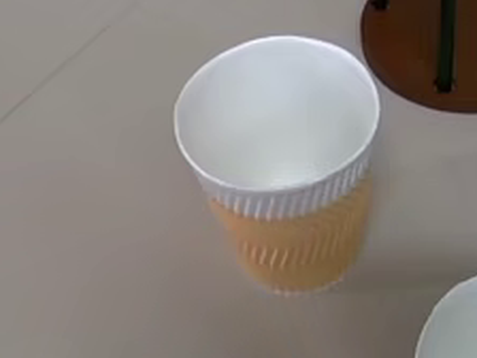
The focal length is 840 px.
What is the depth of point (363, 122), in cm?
29.4
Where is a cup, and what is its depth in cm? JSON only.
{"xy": [277, 118], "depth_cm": 32.9}
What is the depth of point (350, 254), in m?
0.336
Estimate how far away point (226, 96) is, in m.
0.323
